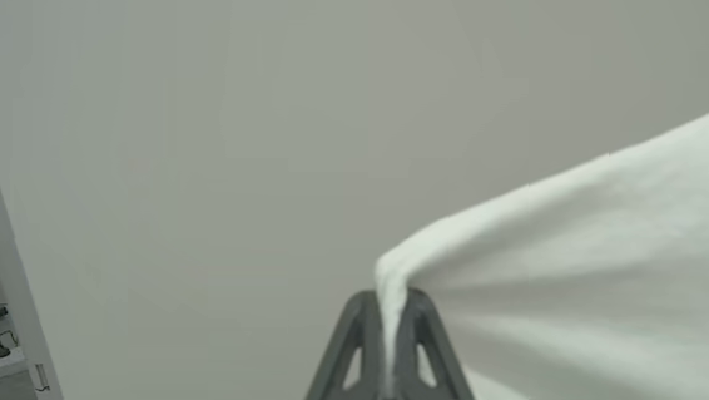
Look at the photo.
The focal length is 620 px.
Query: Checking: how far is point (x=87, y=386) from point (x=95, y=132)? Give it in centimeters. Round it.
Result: 29 cm.
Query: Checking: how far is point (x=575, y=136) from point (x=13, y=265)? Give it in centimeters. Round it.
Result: 59 cm.
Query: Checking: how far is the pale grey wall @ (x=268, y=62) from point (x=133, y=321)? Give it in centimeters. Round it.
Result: 31 cm.
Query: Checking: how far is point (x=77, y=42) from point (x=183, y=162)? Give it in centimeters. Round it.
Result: 14 cm.
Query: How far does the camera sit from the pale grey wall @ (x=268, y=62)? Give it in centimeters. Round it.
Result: 59 cm.
